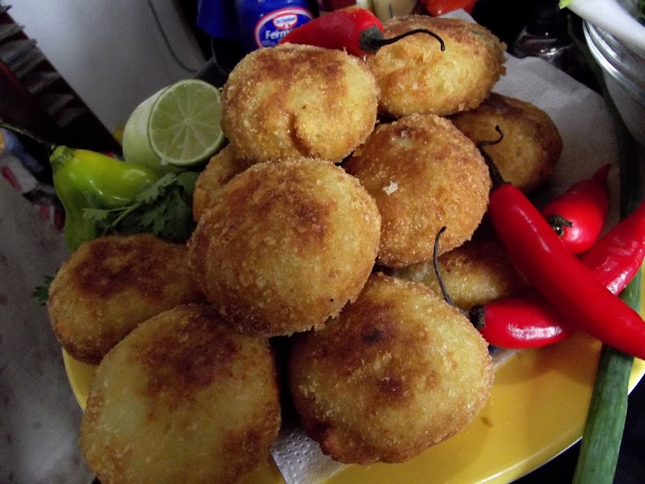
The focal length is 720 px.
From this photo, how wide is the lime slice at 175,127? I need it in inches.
about 1.7in
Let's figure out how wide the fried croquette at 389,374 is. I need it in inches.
about 2.7in
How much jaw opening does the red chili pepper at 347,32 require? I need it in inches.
about 0.8in
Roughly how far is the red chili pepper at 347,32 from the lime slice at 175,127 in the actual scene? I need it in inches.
about 4.7in
